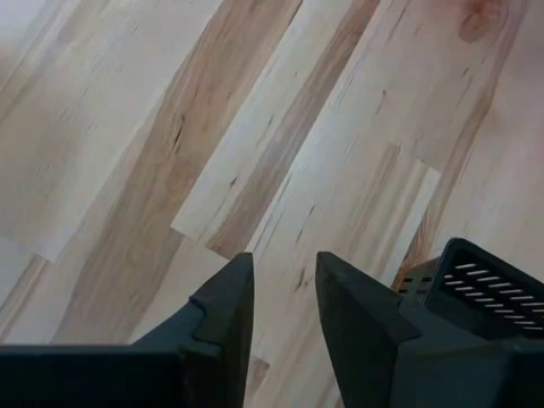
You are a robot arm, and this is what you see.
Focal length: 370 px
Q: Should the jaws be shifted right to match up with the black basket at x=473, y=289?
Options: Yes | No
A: Yes
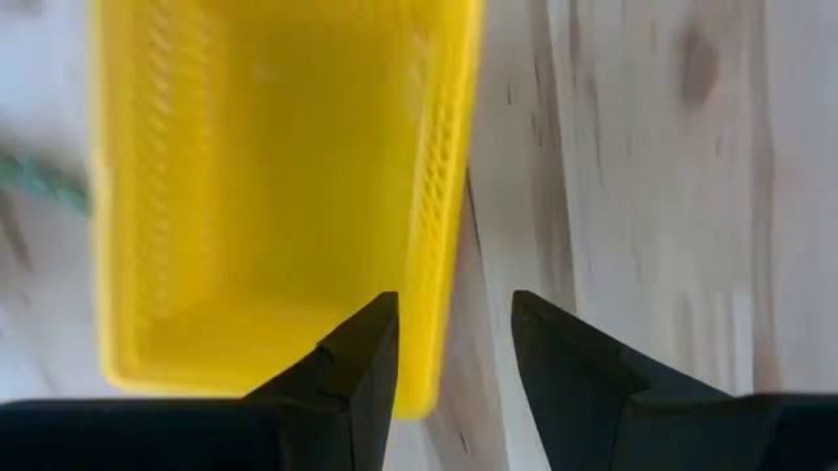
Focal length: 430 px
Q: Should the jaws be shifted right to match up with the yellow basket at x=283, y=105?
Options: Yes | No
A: No
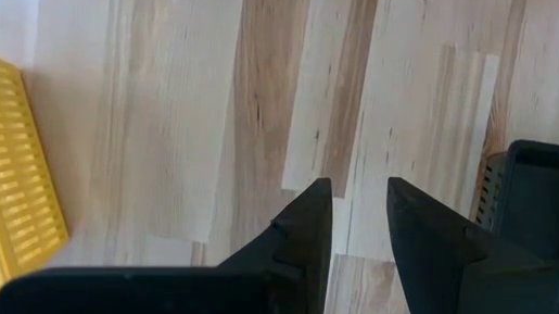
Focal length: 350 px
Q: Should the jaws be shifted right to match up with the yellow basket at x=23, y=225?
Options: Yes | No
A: No
